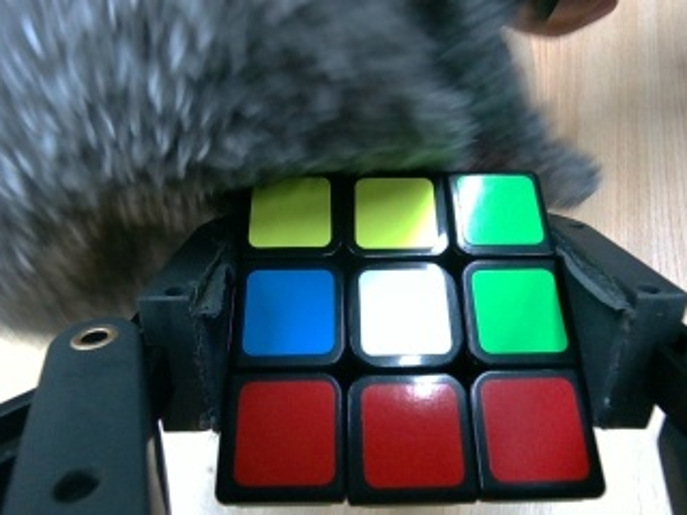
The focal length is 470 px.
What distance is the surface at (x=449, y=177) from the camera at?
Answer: ~94 millimetres.
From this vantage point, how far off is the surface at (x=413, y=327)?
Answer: ~81 millimetres.
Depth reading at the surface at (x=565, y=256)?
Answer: ~84 millimetres.
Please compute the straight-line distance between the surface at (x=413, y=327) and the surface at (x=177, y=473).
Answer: ~132 millimetres.
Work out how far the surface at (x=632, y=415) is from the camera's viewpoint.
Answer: ~71 millimetres.
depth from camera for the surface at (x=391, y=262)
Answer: ~86 millimetres.
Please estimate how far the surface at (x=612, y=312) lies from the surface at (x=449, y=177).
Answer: ~40 millimetres.
